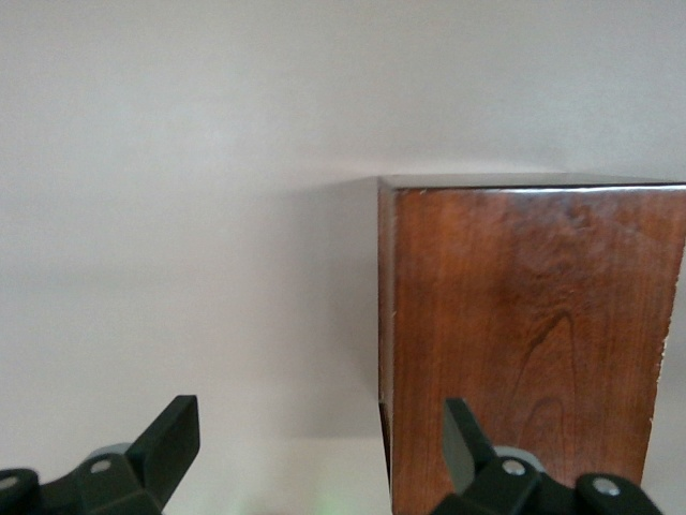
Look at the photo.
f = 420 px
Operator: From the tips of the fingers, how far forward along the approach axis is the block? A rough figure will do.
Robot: approx. 0.21m
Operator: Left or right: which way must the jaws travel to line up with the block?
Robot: right
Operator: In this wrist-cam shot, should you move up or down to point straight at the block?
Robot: up
